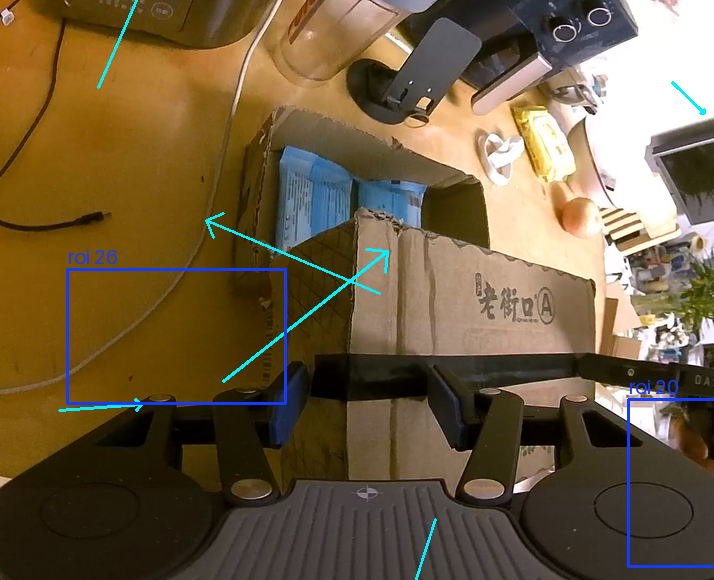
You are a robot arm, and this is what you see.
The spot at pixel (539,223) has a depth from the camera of 582 mm.
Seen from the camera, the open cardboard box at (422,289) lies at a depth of 151 mm.
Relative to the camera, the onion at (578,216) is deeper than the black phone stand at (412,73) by 251 mm.
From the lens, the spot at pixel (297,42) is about 309 mm away.
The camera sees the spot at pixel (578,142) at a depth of 604 mm.
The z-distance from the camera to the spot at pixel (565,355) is 220 mm.
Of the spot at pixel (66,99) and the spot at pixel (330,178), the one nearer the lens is the spot at pixel (66,99).
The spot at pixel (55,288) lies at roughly 224 mm from the camera.
